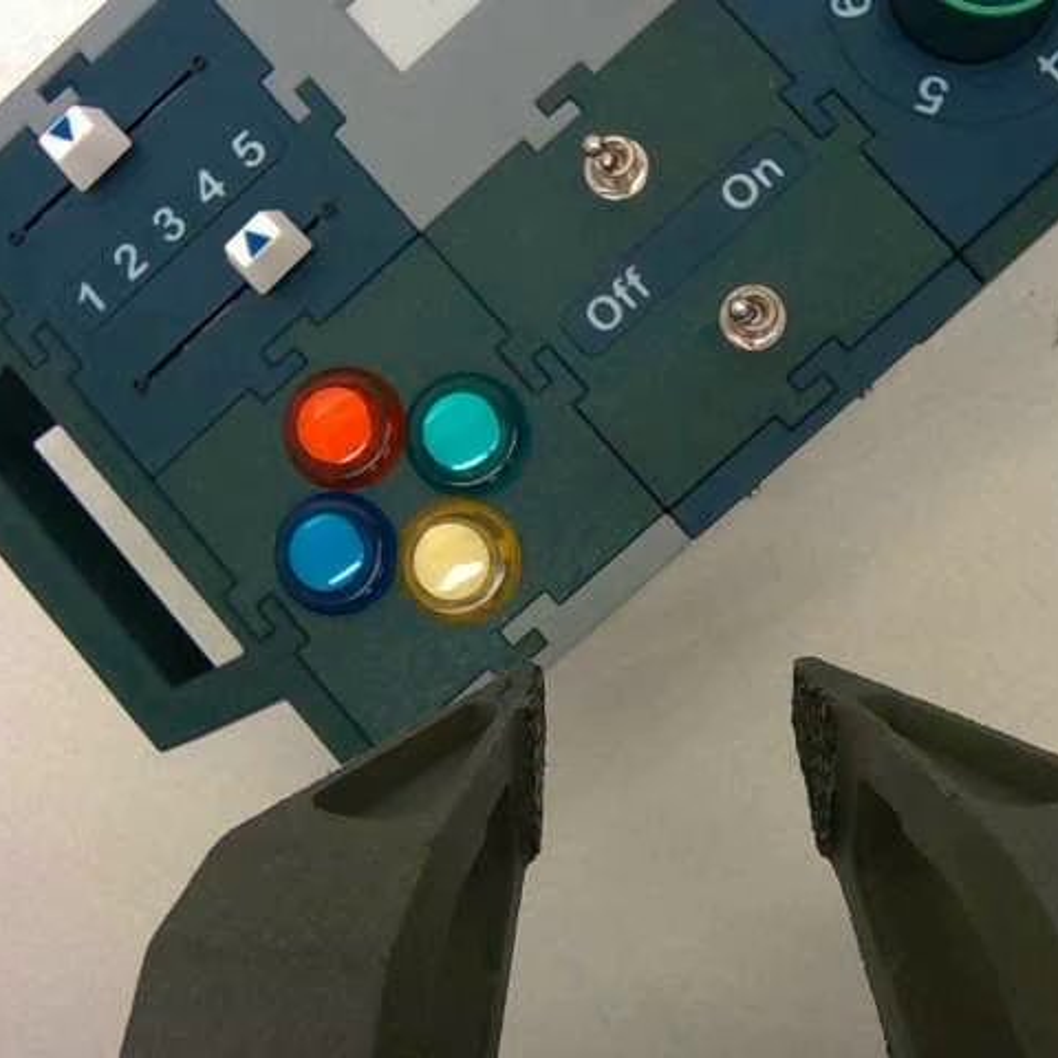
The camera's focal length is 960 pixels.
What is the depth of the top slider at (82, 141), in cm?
24.3
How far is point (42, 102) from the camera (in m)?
0.263
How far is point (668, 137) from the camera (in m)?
0.249
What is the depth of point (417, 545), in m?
0.247
